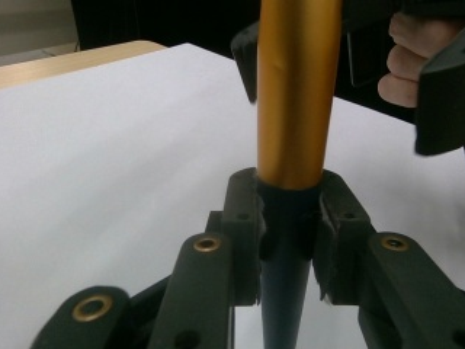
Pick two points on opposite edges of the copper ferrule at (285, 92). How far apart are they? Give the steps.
Actual size ≈ 1.7 cm
Edge pixels: (257, 91), (331, 95)
Apparent size = √((331 - 257)² + (95 - 91)²) = 74 px
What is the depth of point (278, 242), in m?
0.087
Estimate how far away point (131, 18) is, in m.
1.305
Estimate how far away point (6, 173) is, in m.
0.239
